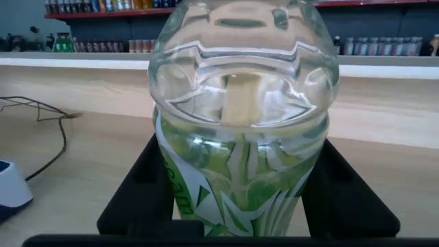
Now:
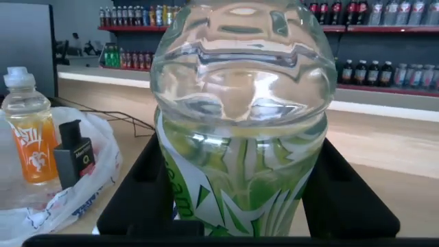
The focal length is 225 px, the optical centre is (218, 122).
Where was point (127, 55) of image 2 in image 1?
[80, 44]
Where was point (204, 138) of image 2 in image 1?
moved
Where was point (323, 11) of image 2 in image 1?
out of view
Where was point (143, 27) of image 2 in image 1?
[93, 13]
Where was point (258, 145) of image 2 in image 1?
moved
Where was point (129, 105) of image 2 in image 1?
[38, 88]
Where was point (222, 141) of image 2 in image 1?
moved
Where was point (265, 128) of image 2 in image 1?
moved
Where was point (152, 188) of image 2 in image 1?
on the gripper
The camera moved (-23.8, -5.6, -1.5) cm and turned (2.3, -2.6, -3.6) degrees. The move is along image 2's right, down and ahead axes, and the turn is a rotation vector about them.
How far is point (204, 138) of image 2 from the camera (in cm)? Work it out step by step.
Match in image 1: it moved, so can't triangulate
Estimated depth ≈ 7.1 cm
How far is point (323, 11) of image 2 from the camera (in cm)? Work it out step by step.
Match in image 1: out of view, so can't triangulate
Estimated depth ≈ 157.9 cm
